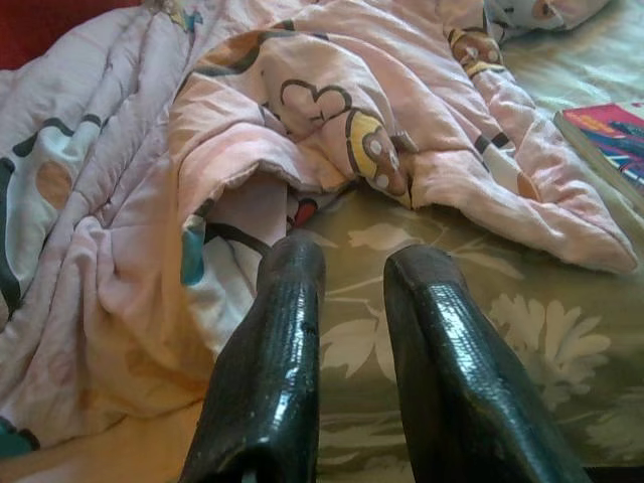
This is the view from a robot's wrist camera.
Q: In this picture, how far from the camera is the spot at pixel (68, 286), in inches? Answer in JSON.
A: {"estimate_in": 10.4}
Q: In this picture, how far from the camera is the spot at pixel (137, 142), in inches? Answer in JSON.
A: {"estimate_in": 13.5}
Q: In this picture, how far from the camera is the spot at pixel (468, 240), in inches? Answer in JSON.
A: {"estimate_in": 10.6}
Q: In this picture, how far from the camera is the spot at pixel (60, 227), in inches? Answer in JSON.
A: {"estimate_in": 11.1}
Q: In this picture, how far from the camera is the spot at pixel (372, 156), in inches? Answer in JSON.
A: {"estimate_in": 10.6}
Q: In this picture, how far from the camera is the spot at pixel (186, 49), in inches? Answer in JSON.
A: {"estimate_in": 18.1}
